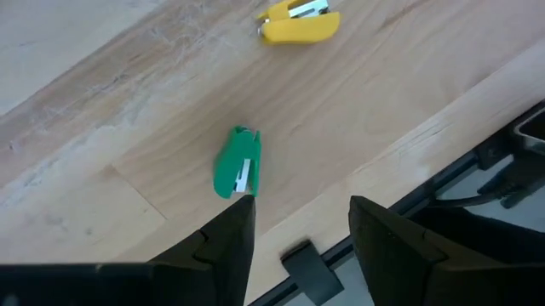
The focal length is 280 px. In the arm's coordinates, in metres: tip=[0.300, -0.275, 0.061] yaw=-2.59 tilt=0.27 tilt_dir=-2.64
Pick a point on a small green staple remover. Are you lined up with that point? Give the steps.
Small green staple remover: at (237, 161)
Where the gripper would land: (262, 150)
Error right in the image ≈ -0.018 m
Error up in the image ≈ -0.002 m
Image right, in the arm's axes = (cos(yaw), sin(yaw)) = (cos(-2.59), sin(-2.59)) = (-0.852, -0.524)
Image up, in the arm's axes = (-sin(yaw), cos(yaw)) = (0.524, -0.852)
Move = error right · image right + error up · image up = -0.018 · (-0.852, -0.524) + (-0.002) · (0.524, -0.852) = (0.014, 0.011) m
New position = tip + move = (0.300, -0.275) + (0.014, 0.011) = (0.314, -0.264) m
Distance to move = √(0.014² + 0.011²) = 0.018 m
Lined up (within 0.02 m)? 0.018 < 0.02, so yes
